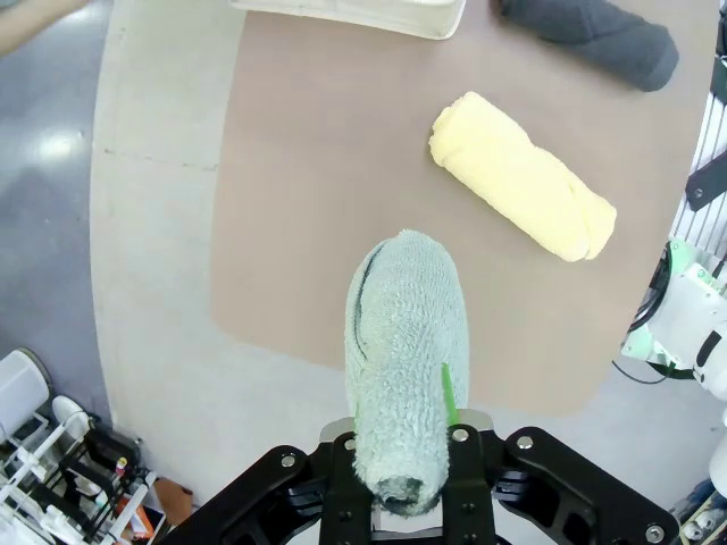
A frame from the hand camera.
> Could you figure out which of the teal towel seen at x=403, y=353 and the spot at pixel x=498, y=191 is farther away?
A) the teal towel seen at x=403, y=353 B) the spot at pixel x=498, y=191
B)
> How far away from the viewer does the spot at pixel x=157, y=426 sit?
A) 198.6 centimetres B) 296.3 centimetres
A)
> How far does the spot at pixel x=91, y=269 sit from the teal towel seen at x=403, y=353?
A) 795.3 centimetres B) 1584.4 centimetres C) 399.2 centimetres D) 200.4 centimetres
D)
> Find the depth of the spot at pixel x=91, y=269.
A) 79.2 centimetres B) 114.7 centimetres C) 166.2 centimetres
C)
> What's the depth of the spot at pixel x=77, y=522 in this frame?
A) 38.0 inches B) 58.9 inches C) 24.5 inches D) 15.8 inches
B)
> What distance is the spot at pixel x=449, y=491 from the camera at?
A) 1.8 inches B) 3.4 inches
B)
